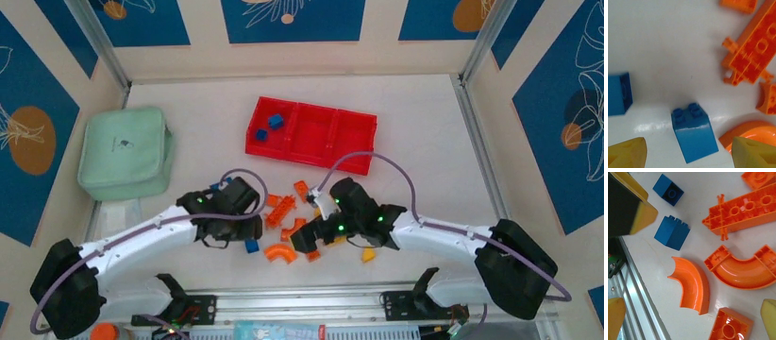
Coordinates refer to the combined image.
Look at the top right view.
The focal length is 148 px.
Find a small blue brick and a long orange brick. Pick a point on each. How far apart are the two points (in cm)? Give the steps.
Small blue brick: pixel (694, 131), depth ≈ 12.5 cm
Long orange brick: pixel (761, 45), depth ≈ 13.1 cm
Difference in the image plane ≈ 9.6 cm
Depth difference = 13.1 - 12.5 = 0.6 cm
Straight-line distance = √(difference in the image plane² + depth difference²) = √(9.6² + 0.6²) = 9.6 cm
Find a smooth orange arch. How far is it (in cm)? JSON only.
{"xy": [757, 135], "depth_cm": 15.8}
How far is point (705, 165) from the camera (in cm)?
17.0
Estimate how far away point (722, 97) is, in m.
0.16
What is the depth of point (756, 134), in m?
0.16
